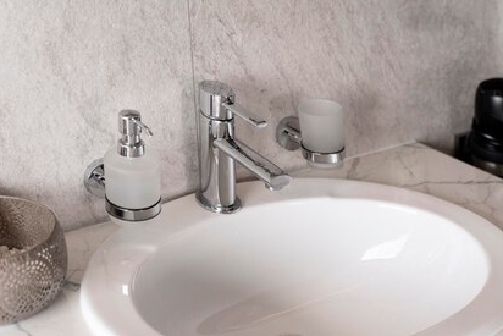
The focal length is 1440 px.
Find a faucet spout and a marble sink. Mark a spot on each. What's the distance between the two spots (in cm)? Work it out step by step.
Faucet spout: pixel (227, 150), depth ≈ 184.1 cm
Marble sink: pixel (300, 288), depth ≈ 193.1 cm
Gap in the image plane ≈ 20.0 cm
Depth gap = 193.1 − 184.1 = 9.0 cm
Total distance = √(gap in the image plane² + depth gap²) = √(20.0² + 9.0²) = 21.9 cm
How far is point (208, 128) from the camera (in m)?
1.856
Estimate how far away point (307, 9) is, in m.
1.959
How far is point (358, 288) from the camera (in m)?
1.933
